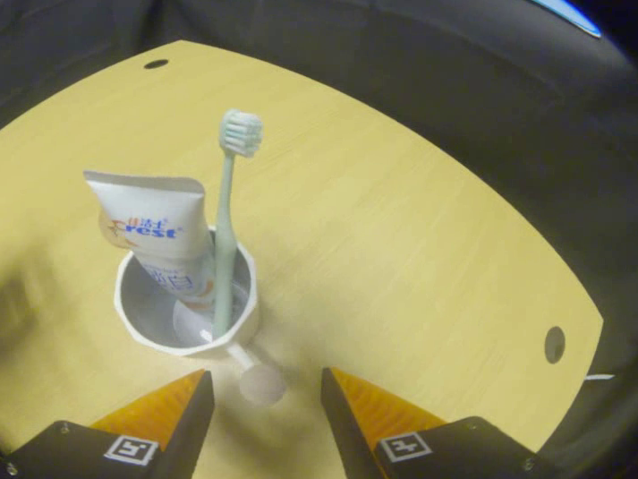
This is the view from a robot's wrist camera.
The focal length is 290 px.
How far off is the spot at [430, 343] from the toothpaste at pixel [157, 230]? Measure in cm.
About 24.9 centimeters.
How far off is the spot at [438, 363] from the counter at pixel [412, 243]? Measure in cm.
About 13.9 centimeters.
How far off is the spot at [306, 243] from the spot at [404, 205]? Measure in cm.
About 13.0 centimeters.
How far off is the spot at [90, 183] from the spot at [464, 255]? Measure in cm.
About 33.4 centimeters.
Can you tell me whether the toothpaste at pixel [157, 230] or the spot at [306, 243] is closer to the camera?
The toothpaste at pixel [157, 230].
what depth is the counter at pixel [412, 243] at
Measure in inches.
About 11.5 inches.
